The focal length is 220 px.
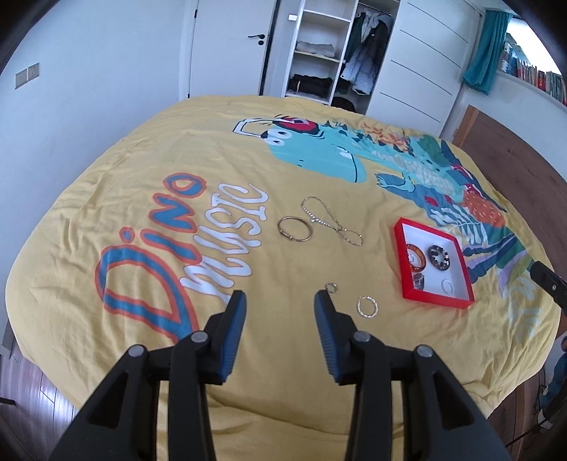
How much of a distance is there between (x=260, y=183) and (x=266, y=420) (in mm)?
465

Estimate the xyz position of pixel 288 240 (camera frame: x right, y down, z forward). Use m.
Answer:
(0.016, 0.003, 0.410)

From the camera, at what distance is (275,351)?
0.265 m

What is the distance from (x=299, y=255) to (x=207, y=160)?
0.356m

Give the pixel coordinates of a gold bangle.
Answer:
[295, 229]

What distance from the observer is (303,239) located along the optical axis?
0.419 m

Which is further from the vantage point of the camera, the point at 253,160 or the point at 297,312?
the point at 253,160

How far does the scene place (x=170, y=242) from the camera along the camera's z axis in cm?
34.1

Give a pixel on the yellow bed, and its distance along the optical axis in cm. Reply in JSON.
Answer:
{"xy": [142, 219], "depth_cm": 36.6}

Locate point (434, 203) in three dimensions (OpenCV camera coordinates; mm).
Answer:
(547, -125, 622)

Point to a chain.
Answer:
(331,219)

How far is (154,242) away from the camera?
13.17 inches

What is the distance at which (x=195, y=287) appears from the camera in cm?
29.9

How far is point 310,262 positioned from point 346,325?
299 millimetres

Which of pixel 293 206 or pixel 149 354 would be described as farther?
pixel 293 206

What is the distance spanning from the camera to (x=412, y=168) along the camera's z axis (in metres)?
0.754

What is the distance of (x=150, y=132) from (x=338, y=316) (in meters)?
0.886

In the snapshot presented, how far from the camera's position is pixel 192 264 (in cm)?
32.1

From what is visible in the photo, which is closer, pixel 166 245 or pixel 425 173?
pixel 166 245

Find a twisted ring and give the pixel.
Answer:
(368, 306)

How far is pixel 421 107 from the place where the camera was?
124.1cm
